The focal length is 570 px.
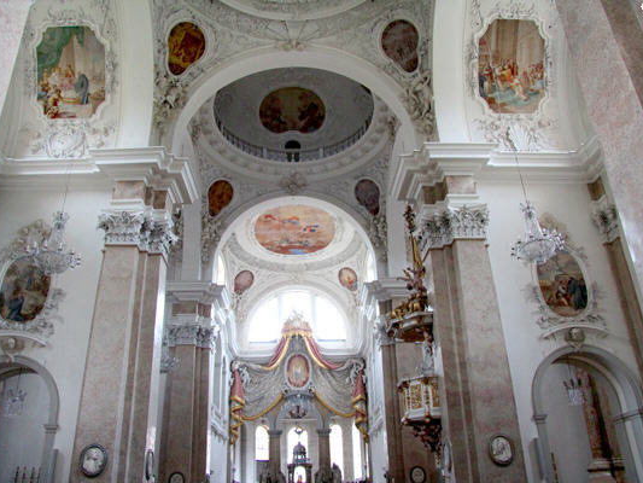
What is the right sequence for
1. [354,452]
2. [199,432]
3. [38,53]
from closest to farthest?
[38,53] → [199,432] → [354,452]

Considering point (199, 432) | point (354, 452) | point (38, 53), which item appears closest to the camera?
point (38, 53)

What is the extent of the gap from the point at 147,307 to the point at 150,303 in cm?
8

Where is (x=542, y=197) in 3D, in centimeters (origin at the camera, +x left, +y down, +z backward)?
(-426, -85, -1117)

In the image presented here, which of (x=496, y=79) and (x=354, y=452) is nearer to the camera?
(x=496, y=79)

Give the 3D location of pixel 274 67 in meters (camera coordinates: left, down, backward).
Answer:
(1.08, -3.99, -13.13)

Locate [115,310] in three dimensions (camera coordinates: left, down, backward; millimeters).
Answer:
(3488, 1172, -9657)

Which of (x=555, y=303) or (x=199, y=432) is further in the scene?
(x=199, y=432)

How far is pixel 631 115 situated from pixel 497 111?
7.57 m

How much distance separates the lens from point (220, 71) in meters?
12.5

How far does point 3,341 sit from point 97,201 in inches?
118

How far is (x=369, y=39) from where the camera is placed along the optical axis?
1261 centimetres

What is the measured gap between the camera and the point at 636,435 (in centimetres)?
954

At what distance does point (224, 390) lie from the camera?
844 inches

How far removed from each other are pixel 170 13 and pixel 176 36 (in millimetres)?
470

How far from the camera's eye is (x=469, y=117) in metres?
11.5

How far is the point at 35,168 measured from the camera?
36.1ft

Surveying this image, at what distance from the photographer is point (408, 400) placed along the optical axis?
34.1 ft

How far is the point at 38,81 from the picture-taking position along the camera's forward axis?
11465 mm

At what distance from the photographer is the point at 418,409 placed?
33.1 ft

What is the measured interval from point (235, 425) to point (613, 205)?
1596 centimetres

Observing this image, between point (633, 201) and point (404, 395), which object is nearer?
point (633, 201)

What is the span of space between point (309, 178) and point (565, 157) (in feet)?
30.0
